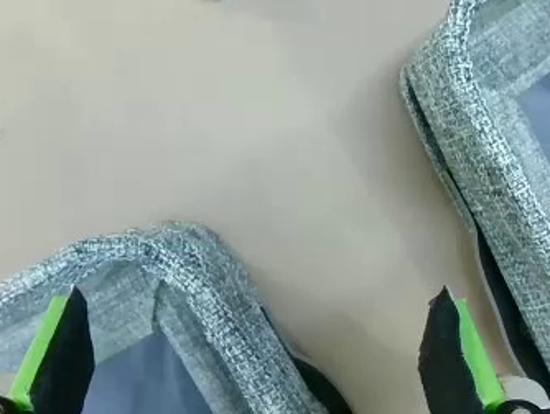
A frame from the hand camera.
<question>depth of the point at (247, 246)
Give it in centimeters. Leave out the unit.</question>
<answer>23.9</answer>
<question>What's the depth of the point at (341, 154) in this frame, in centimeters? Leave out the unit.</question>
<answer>23.8</answer>
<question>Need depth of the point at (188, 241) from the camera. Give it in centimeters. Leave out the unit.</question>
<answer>20.7</answer>
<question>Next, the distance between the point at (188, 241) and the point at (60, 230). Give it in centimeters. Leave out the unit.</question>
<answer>7.2</answer>
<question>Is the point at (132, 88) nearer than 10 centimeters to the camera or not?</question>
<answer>nope</answer>
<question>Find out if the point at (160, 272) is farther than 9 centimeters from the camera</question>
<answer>yep</answer>
